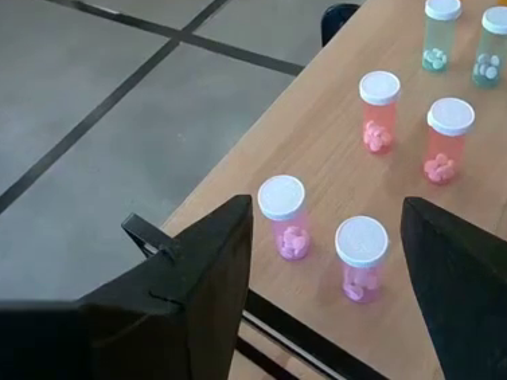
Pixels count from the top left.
From the camera's view, does putting your hand on the left side of the white cap seen at (361, 234) and pushing move the white cap seen at (361, 234) toward the pink bottle seen at (283, 190)?
No.

With x set to the white cap seen at (361, 234)'s center column, would img[:, x:] contain the pink bottle seen at (283, 190)'s center?
No.

